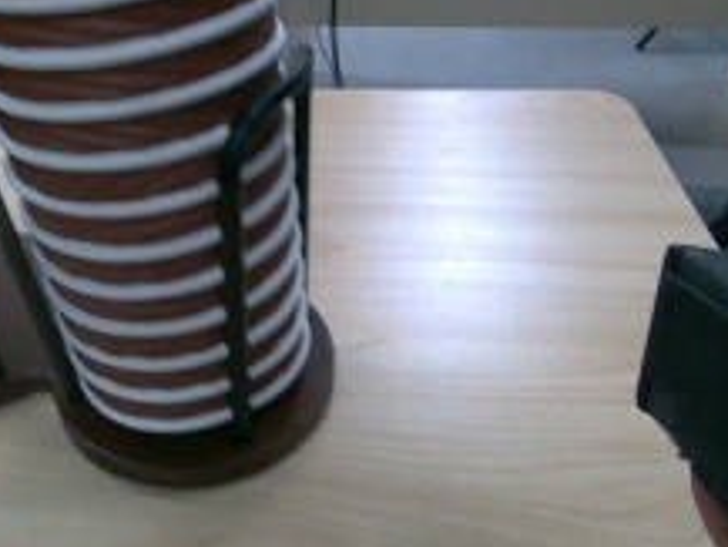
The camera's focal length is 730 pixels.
Prompt: Quick one: depth of the spot at pixel (384, 427)? Reply in plain English.
Response: 26.8 centimetres, roughly.

Prompt: Which is closer to where the photo was taken from, the spot at pixel (585, 35) or the spot at pixel (585, 122)? Reply in plain English.
Response: The spot at pixel (585, 122) is nearer.

Prompt: Estimate the distance between the camera and the spot at pixel (501, 364). Reply in plain English.
Response: The depth is 29.7 centimetres.

Prompt: Distance to the spot at pixel (374, 62) exceeds distance to the spot at pixel (400, 501) by how much? Reply in plain English.
Response: The spot at pixel (374, 62) is farther by 193.4 centimetres.

Prompt: The spot at pixel (561, 35) — depth? Reply in plain English.
Response: About 239.9 centimetres.

